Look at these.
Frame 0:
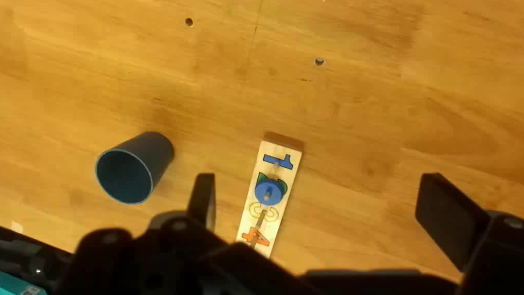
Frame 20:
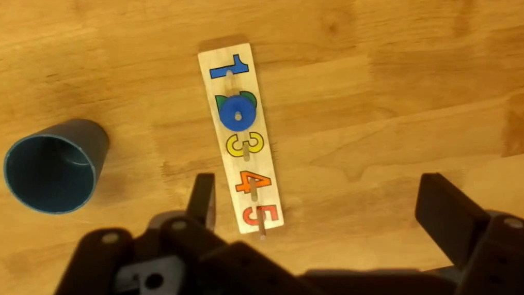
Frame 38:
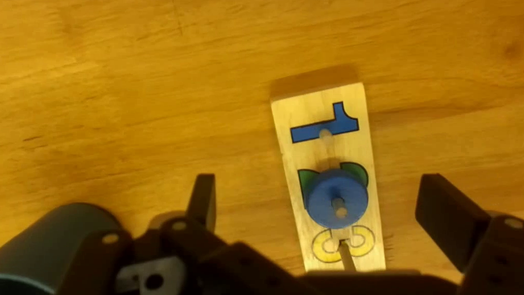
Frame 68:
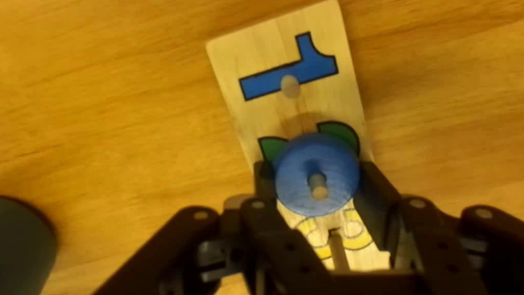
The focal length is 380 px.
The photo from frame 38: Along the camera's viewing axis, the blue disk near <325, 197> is 223 millimeters out.
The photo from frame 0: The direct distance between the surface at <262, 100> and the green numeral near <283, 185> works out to 114 millimeters.
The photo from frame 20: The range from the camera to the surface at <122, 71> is 377 millimeters.
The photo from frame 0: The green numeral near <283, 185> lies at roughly 489 millimeters from the camera.
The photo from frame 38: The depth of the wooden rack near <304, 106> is 214 millimeters.
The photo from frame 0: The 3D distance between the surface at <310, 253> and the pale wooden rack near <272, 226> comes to 68 millimeters.
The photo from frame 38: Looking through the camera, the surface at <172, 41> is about 209 millimeters away.
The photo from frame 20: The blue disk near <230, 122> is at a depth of 383 millimeters.
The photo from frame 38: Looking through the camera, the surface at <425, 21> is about 207 millimeters away.
